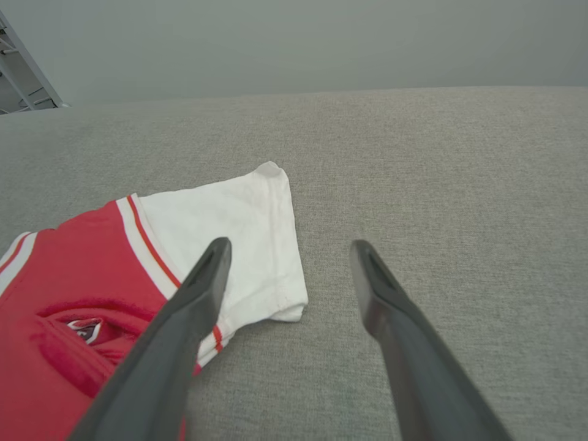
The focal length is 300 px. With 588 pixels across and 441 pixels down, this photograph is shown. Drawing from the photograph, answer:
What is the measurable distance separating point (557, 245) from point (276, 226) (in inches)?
7.14

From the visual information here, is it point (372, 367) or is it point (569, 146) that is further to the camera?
point (569, 146)

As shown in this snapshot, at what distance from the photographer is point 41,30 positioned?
56.9 centimetres

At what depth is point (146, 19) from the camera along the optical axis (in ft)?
1.722

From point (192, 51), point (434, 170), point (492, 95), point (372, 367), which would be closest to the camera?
point (372, 367)

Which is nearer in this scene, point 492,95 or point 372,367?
point 372,367

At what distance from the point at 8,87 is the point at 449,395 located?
92.19 inches

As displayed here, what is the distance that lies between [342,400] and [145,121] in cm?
34.9

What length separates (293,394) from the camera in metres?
0.152

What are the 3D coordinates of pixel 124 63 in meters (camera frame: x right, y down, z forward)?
(-0.353, -0.328, 0.600)

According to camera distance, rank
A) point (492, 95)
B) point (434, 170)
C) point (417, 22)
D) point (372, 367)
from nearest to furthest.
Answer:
point (372, 367), point (434, 170), point (492, 95), point (417, 22)

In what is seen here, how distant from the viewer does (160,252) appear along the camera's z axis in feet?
0.669

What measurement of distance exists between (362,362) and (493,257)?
0.353 ft

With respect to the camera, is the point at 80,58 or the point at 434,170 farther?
the point at 80,58

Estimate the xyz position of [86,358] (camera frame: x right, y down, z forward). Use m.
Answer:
(-0.102, 0.068, 0.141)

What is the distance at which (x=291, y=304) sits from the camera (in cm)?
16.6

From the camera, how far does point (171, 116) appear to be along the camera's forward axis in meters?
0.351

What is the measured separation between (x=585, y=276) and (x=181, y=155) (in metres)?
0.317

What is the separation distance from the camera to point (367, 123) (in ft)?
0.987

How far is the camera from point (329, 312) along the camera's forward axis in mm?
176

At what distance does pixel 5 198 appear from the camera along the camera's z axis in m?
0.272

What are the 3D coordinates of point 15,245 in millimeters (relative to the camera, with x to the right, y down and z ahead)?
(-212, 19, 214)

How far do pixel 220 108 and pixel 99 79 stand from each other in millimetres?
480
